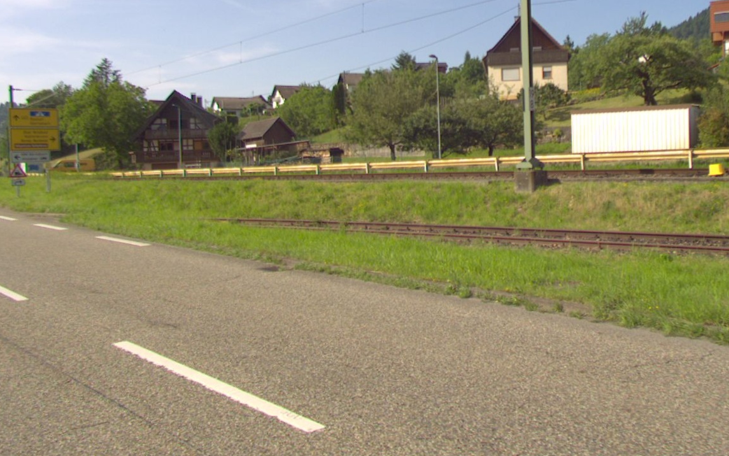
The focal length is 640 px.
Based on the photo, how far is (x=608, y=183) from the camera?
15494mm

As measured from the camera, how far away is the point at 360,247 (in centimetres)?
1152

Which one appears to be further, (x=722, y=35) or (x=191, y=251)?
(x=722, y=35)

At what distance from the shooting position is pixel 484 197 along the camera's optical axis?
16.9m

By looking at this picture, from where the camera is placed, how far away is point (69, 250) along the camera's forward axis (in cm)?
1429

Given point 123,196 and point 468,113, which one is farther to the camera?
point 468,113

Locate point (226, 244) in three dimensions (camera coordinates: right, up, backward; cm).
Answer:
(-267, -29, -1292)

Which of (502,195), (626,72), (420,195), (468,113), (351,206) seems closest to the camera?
(502,195)

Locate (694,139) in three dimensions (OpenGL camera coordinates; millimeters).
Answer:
(15484, 3964, -28268)

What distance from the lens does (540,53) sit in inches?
2627

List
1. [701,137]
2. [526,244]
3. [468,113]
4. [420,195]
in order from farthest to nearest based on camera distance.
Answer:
1. [468,113]
2. [701,137]
3. [420,195]
4. [526,244]

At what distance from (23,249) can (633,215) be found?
13.3 m

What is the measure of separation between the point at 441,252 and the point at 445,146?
3033 centimetres

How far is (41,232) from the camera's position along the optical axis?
62.2 feet

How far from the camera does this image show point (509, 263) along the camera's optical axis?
886 centimetres

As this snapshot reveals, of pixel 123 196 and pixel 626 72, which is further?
pixel 626 72

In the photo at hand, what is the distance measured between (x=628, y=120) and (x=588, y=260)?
22.5 meters

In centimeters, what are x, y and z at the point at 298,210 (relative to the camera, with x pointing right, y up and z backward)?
(-206, 56, -2065)

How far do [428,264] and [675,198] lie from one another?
6.98 meters

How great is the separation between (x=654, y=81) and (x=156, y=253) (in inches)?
1789

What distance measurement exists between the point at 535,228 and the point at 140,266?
8123 millimetres

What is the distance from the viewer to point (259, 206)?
21855 mm

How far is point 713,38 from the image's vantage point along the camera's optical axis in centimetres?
6994
